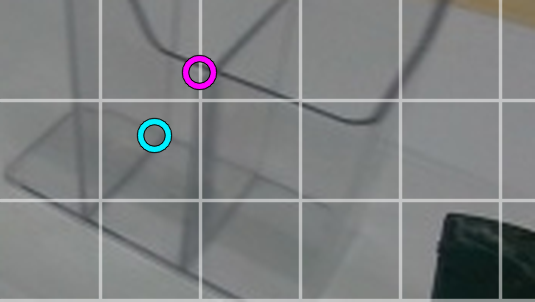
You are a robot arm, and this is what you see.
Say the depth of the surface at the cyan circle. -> 0.188m
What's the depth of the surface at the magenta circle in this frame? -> 0.166m
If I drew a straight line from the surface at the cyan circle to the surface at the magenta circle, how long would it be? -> 0.030m
